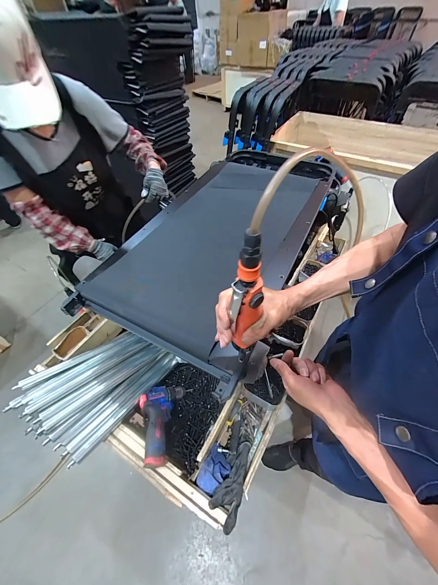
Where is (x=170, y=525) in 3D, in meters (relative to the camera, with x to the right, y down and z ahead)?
(-0.215, 1.028, 1.030)

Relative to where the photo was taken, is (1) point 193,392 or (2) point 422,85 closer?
(1) point 193,392

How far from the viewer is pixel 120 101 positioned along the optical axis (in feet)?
4.547

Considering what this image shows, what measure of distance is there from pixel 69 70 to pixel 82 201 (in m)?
1.187

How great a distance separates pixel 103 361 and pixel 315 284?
0.703 m

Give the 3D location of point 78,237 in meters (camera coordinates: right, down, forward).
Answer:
(-0.534, -0.211, 0.888)

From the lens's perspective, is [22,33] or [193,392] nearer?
[22,33]

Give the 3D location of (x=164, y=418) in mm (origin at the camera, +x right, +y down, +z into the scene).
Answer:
(-160, 366, 679)

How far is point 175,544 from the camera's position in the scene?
0.987m

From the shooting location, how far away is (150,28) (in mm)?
1192

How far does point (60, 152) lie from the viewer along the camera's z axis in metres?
0.750

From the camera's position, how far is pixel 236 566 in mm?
920

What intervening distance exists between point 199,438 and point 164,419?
0.383 feet

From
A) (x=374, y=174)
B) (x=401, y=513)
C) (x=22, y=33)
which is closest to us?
(x=401, y=513)

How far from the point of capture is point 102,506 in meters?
1.071

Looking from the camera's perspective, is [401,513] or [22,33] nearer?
[401,513]

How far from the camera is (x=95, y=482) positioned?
1.121 m

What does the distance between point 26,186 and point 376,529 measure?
1811 mm

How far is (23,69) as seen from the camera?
0.510m

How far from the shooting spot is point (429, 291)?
22.0 centimetres

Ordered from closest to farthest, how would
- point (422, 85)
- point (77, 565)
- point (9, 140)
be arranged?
1. point (9, 140)
2. point (77, 565)
3. point (422, 85)

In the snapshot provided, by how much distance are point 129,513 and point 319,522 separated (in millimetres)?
837

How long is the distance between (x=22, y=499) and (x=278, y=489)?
1.171 m
